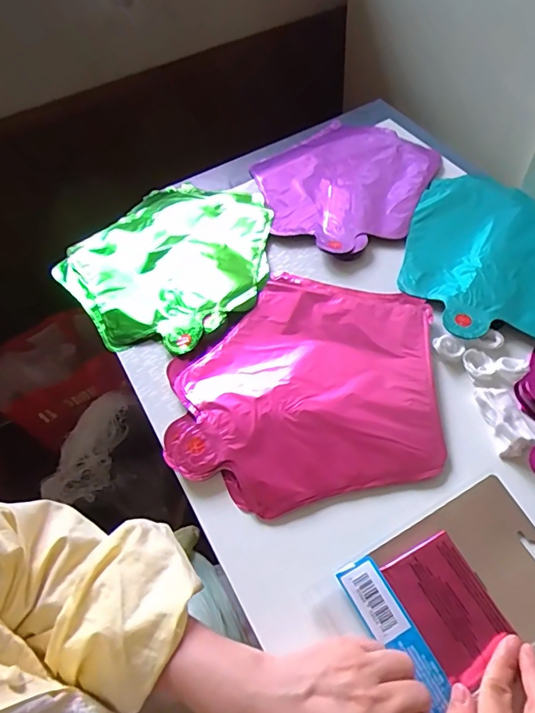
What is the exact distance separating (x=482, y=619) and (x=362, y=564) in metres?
0.088

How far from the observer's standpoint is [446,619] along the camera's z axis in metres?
0.331

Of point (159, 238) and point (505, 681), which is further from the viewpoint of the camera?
point (159, 238)

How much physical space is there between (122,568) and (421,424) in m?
0.267

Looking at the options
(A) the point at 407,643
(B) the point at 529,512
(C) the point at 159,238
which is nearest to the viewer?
(A) the point at 407,643

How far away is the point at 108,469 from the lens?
969 mm

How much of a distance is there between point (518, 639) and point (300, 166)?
576 millimetres

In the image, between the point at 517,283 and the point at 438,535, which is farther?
the point at 517,283

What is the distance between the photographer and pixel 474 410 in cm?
42.5

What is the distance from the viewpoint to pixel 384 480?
39.5 centimetres

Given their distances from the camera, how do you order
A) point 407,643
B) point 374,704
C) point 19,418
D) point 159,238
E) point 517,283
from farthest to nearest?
point 19,418, point 159,238, point 517,283, point 407,643, point 374,704

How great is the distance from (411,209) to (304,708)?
51.3 cm

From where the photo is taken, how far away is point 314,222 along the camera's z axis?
0.575 meters

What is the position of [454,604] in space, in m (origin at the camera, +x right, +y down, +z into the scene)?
(0.133, 0.176, 0.335)

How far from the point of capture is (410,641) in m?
0.327

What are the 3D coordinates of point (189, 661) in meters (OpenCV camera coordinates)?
(-0.050, 0.197, 0.304)

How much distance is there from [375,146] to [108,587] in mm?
620

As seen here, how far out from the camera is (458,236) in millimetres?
540

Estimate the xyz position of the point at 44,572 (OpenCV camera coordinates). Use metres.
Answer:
(-0.159, 0.154, 0.336)

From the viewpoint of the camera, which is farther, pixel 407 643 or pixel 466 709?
pixel 407 643

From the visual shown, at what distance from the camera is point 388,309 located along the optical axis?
490 mm

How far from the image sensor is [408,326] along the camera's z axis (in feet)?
1.554

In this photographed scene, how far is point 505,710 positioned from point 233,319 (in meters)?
0.377
